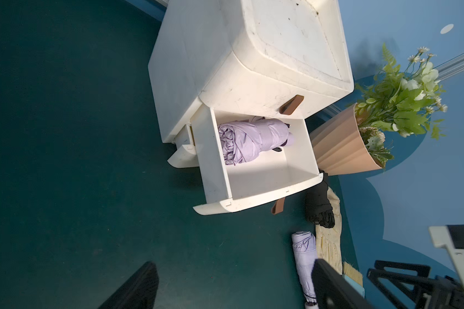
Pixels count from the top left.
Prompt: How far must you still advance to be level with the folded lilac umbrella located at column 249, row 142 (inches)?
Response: 7.7

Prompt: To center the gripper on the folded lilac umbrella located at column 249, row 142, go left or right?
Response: right

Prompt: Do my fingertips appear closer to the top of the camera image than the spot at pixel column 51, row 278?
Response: yes

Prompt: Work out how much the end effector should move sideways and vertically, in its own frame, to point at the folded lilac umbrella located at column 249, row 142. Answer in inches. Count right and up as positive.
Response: 0.8, -1.0

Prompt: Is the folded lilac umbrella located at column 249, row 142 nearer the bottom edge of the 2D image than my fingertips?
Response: no

